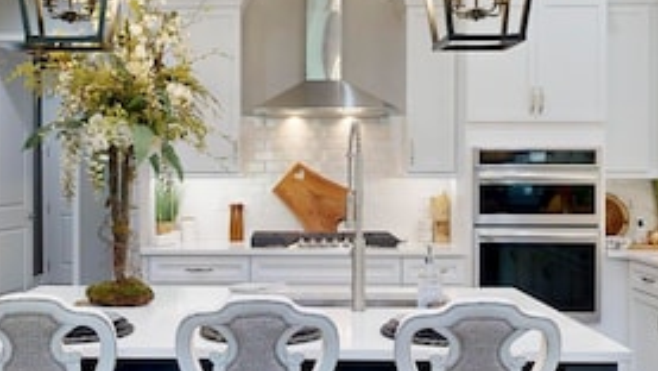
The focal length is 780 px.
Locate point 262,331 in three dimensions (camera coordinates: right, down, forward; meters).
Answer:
(-0.18, 0.39, 2.06)

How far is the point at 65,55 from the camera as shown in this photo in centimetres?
255

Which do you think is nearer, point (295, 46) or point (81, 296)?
point (81, 296)

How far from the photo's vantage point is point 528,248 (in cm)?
486

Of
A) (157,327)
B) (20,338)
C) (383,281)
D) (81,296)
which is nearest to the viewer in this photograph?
(20,338)

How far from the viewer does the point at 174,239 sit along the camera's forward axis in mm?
5114

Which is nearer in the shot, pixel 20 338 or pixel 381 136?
pixel 20 338

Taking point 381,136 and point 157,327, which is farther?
point 381,136

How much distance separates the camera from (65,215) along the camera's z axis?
817 centimetres

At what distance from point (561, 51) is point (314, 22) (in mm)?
1570

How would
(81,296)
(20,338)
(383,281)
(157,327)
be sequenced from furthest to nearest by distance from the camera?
(383,281)
(81,296)
(157,327)
(20,338)

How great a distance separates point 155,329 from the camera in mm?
2495

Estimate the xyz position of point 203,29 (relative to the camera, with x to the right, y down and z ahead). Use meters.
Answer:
(-0.83, -1.01, 4.98)

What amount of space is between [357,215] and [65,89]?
1110 millimetres

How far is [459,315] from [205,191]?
3561 mm

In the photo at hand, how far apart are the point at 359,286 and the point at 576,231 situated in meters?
2.47

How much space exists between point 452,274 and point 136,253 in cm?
200

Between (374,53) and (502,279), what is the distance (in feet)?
5.75

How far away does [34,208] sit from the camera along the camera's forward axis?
7753 millimetres

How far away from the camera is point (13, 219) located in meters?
6.86

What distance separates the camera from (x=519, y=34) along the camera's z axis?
7.82ft

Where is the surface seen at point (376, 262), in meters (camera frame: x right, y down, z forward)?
(0.28, 0.48, 4.87)

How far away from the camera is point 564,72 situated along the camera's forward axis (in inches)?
196
